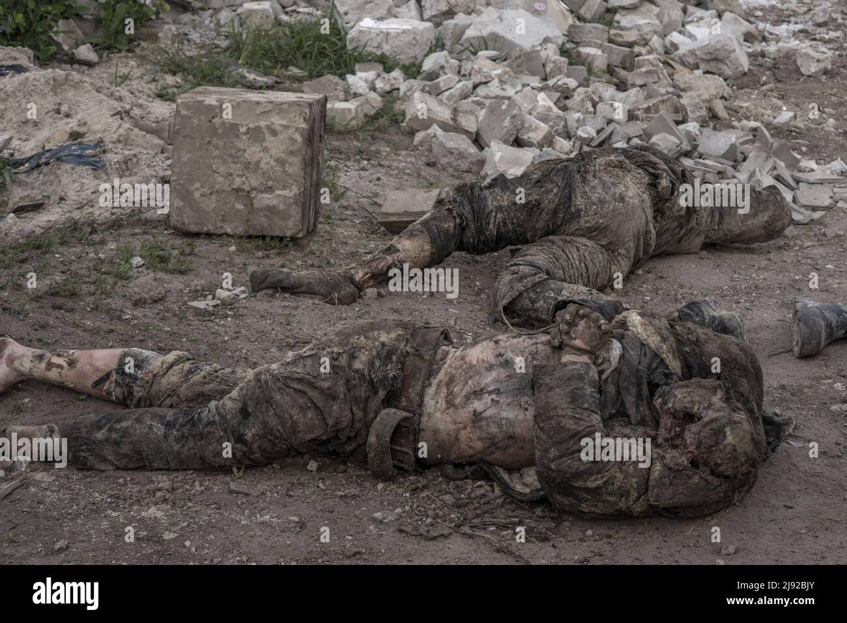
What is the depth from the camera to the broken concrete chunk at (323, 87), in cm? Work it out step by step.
Edge pixels: (303, 82), (348, 99)
Physical size parallel to the image plane ~ 38.4 cm
Size in pixels = sqrt((348 - 303)**2 + (99 - 82)**2) = 48 px
Focal length ~ 920 px
Depth = focal length * physical size / size in pixels = 920 * 38.4 / 48 = 736.0 cm
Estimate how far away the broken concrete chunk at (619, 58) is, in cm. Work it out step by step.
Edge pixels: (600, 49), (634, 57)
Physical size parallel to the image plane ~ 31.1 cm
Size in pixels = sqrt((634 - 600)**2 + (57 - 49)**2) = 35 px
Depth = focal length * physical size / size in pixels = 920 * 31.1 / 35 = 817.5 cm
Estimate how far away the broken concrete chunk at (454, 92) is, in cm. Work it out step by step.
Edge pixels: (443, 100), (472, 82)
Physical size parallel to the image plane ~ 27.0 cm
Size in pixels = sqrt((472 - 443)**2 + (100 - 82)**2) = 34 px
Depth = focal length * physical size / size in pixels = 920 * 27.0 / 34 = 730.6 cm
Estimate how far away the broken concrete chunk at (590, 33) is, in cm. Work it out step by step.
Edge pixels: (567, 32), (608, 33)
Physical size parallel to the image plane ~ 37.7 cm
Size in pixels = sqrt((608 - 567)**2 + (33 - 32)**2) = 41 px
Depth = focal length * physical size / size in pixels = 920 * 37.7 / 41 = 846.0 cm
